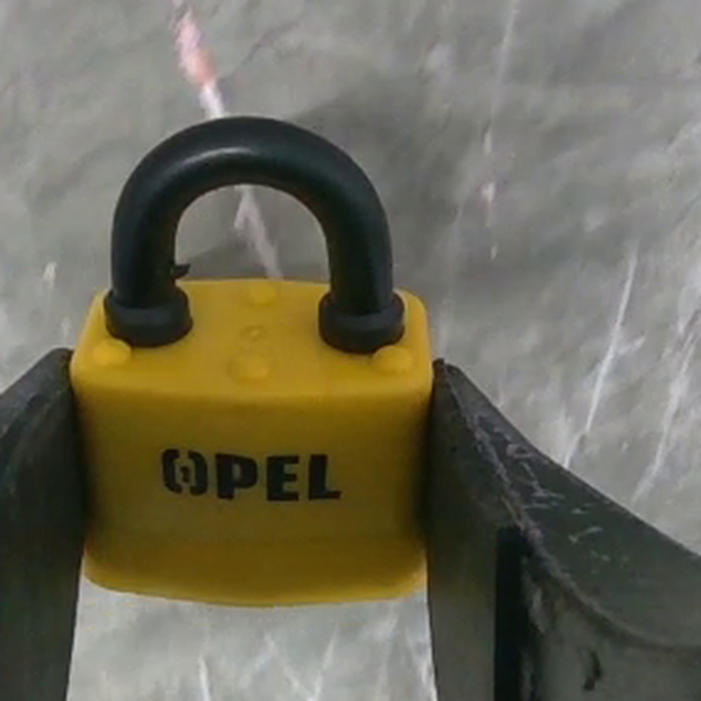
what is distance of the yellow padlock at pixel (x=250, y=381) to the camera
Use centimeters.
Roughly 13 cm.
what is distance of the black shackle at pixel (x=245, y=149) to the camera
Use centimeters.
Roughly 12 cm.
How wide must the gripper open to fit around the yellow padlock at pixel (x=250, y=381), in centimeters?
About 4 cm across.
